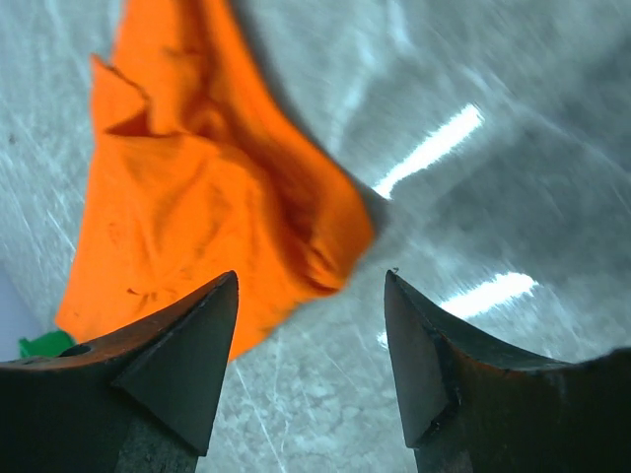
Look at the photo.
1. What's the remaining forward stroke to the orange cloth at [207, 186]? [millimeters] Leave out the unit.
72
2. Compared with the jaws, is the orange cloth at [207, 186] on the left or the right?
left
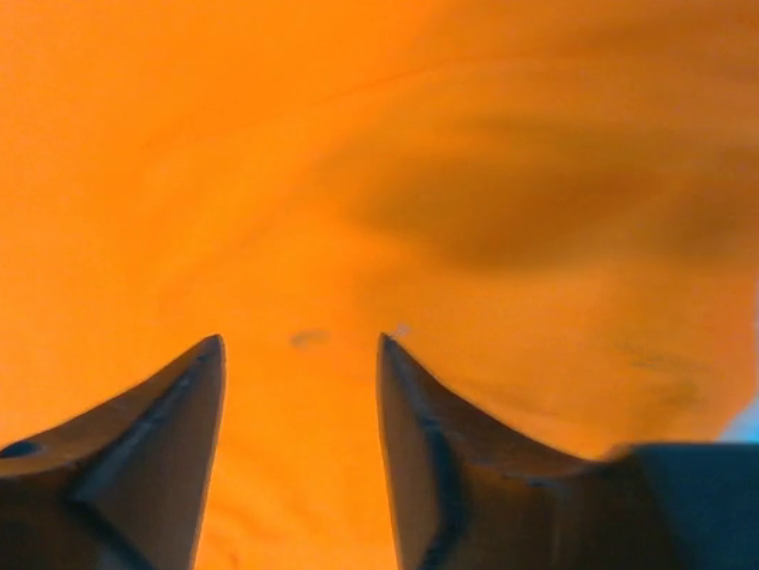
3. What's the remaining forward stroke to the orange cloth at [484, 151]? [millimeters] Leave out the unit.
64
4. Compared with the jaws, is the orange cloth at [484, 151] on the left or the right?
right
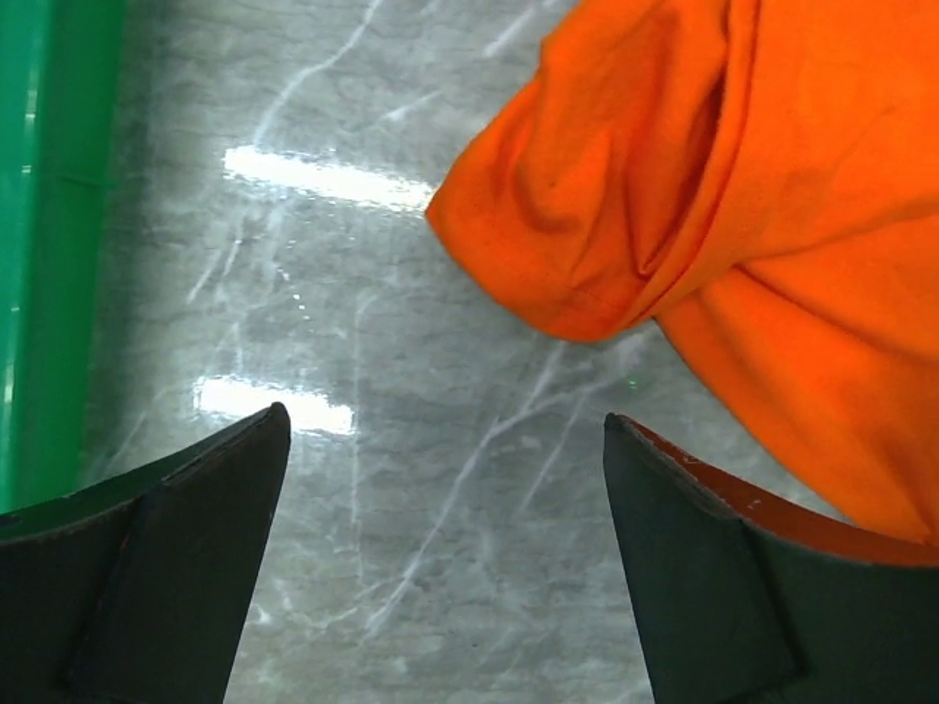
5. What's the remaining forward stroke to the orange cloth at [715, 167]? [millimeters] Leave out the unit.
89
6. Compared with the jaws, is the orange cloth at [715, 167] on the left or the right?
right
